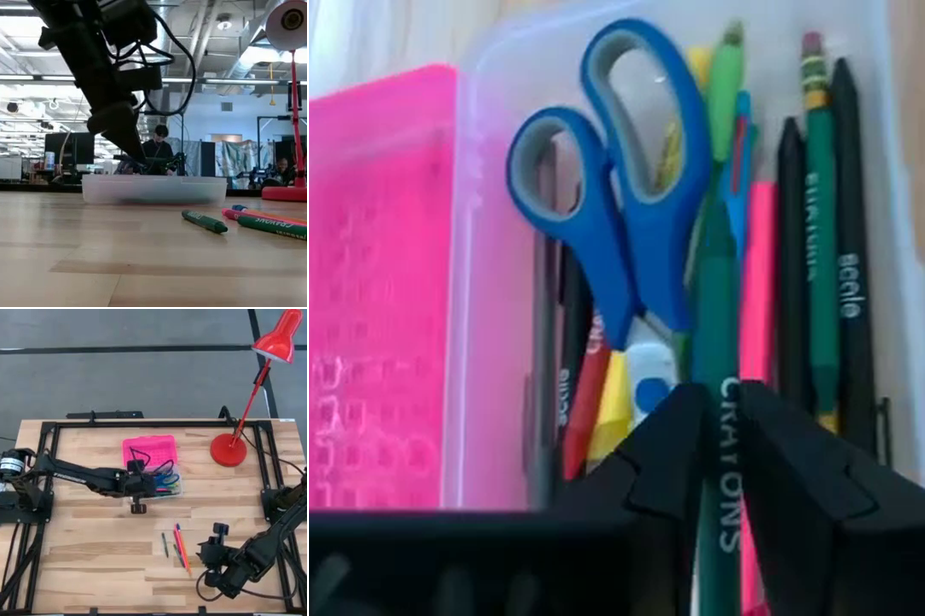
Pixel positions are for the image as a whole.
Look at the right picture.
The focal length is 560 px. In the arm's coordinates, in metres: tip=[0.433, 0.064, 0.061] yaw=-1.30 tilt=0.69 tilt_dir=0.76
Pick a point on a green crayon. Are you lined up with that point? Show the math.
Green crayon: pixel (720, 488)
Spot straight below the gripper: (781, 424)
Gap right in the image ≈ 0.002 m
Gap up in the image ≈ -0.014 m
Image right, in the arm's axes = (cos(yaw), sin(yaw)) = (cos(-1.30), sin(-1.30)) = (0.267, -0.964)
Image up, in the arm's axes = (-sin(yaw), cos(yaw)) = (0.964, 0.267)
Move = gap right × image right + gap up × image up = 0.002 × (0.267, -0.964) + (-0.014) × (0.964, 0.267) = (-0.013, -0.006) m
New position = tip + move = (0.433, 0.064) + (-0.013, -0.006) = (0.420, 0.058) m
Distance to move = √((-0.013)² + (-0.006)²) = 0.014 m
Lined up (within 0.02 m)? 0.014 < 0.02, so yes
